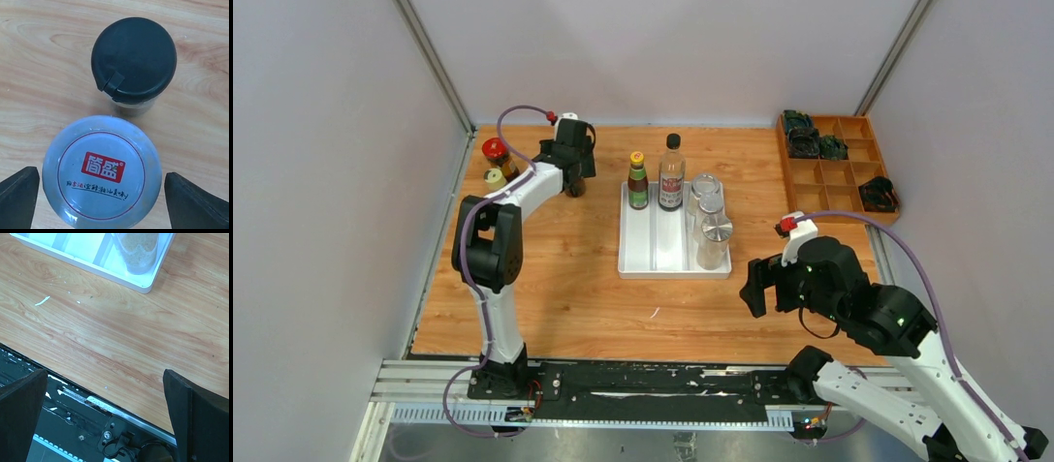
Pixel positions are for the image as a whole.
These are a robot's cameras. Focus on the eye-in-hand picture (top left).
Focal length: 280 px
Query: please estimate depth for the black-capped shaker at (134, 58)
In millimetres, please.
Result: Around 129 mm.
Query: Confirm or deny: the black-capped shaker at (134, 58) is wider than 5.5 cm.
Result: No.
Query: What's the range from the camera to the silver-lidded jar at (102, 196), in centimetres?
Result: Around 13.8 cm.
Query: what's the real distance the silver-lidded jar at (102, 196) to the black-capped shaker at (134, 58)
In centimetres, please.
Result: Around 6.8 cm.
